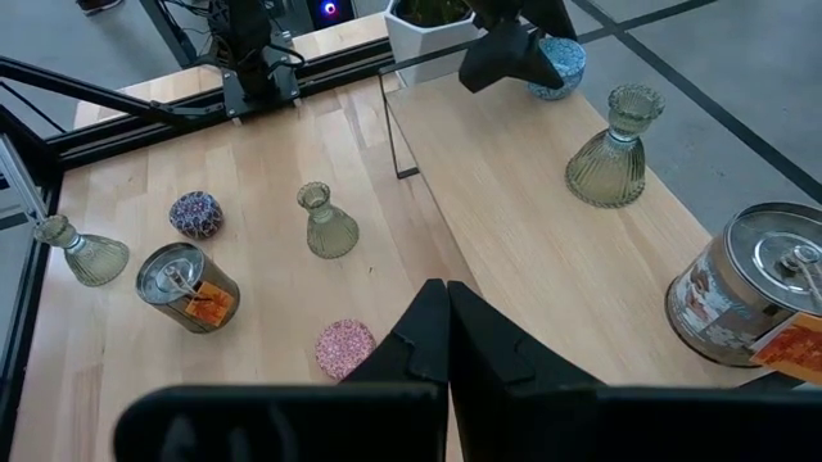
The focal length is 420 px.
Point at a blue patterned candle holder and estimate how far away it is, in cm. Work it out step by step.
Location: (195, 213)
Edge pixels: (180, 198), (214, 233)
Size in pixels = sqrt((214 - 180)**2 + (233 - 198)**2) = 49 px
True size ~ 6.5 cm
Distance from the camera = focal length * true size / size in pixels = 420 * 6.5 / 49 = 55.7 cm
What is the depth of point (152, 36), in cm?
233.6
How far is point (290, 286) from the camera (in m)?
0.523
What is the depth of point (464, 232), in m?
0.368
